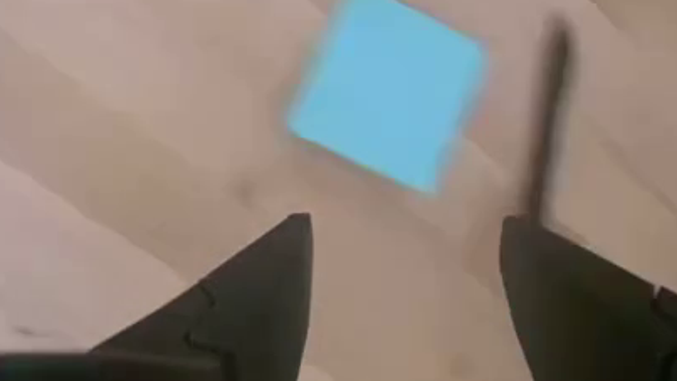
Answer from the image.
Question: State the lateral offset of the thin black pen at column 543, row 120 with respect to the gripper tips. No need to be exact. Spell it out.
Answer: nine centimetres to the right

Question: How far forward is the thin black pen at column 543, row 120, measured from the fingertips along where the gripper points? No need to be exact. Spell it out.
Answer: seventeen centimetres

